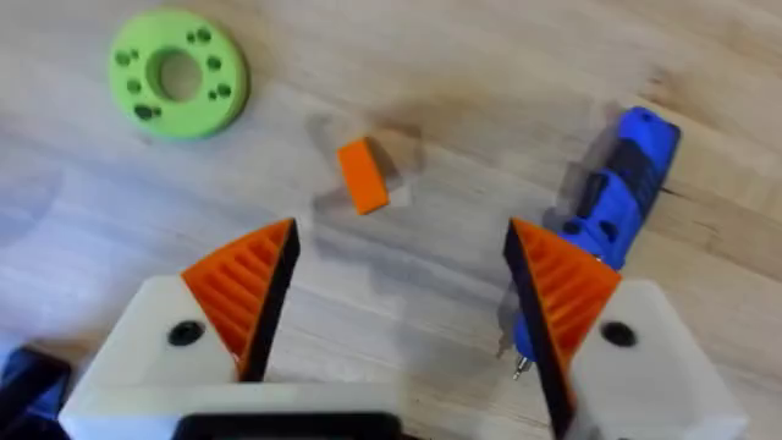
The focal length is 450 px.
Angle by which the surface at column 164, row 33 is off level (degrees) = 4
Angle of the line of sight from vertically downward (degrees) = 13
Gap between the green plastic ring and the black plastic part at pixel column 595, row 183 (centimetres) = 25.4
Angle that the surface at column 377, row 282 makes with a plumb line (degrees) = 90
